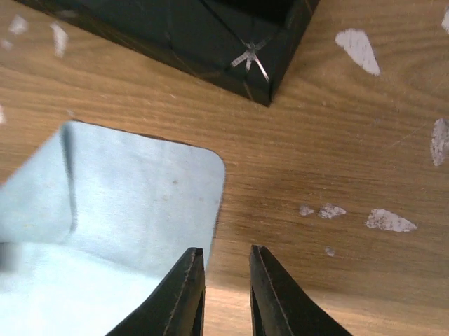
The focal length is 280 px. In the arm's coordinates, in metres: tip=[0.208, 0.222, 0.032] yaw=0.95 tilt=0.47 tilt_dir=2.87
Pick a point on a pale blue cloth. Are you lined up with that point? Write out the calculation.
Pale blue cloth: at (102, 211)
Spot straight below the gripper: (237, 242)
Gap right in the picture ≈ -0.065 m
Gap up in the picture ≈ 0.012 m
Picture right, in the arm's axes = (cos(yaw), sin(yaw)) = (cos(0.95), sin(0.95)) = (0.582, 0.813)
Picture up, in the arm's axes = (-sin(yaw), cos(yaw)) = (-0.813, 0.582)
Move = gap right * picture right + gap up * picture up = -0.065 * (0.582, 0.813) + 0.012 * (-0.813, 0.582) = (-0.048, -0.046) m
Goal = tip + move = (0.208, 0.222) + (-0.048, -0.046) = (0.160, 0.176) m
Length of the move = sqrt((-0.048)^2 + (-0.046)^2) = 0.066 m
Lined up (within 0.02 m)? 0.066 >= 0.02, so no
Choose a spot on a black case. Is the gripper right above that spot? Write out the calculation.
Black case: at (209, 38)
Spot straight below the gripper: (237, 242)
Gap right in the picture ≈ -0.003 m
Gap up in the picture ≈ 0.074 m
Picture right, in the arm's axes = (cos(yaw), sin(yaw)) = (cos(0.95), sin(0.95)) = (0.582, 0.813)
Picture up, in the arm's axes = (-sin(yaw), cos(yaw)) = (-0.813, 0.582)
Move = gap right * picture right + gap up * picture up = -0.003 * (0.582, 0.813) + 0.074 * (-0.813, 0.582) = (-0.062, 0.041) m
Goal = tip + move = (0.208, 0.222) + (-0.062, 0.041) = (0.146, 0.263) m
Length of the move = sqrt((-0.062)^2 + 0.041^2) = 0.074 m
Lined up (within 0.02 m)? 0.074 >= 0.02, so no
